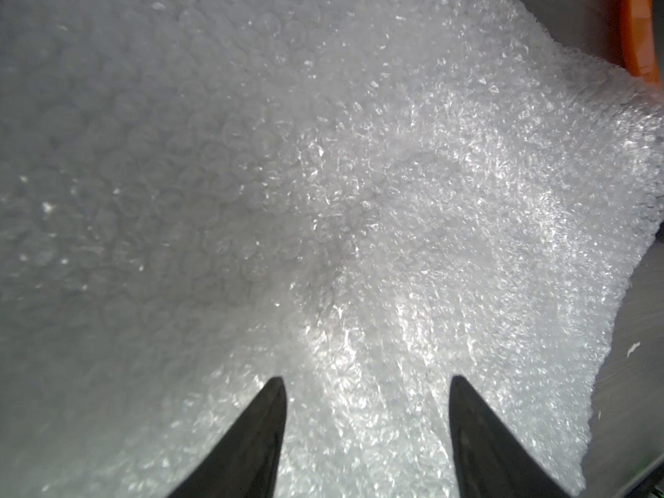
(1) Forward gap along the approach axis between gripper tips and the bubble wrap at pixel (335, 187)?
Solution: The bubble wrap at pixel (335, 187) is 75 mm ahead.
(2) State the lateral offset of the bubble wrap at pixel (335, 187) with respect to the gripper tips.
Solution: 10 mm to the left, more or less.
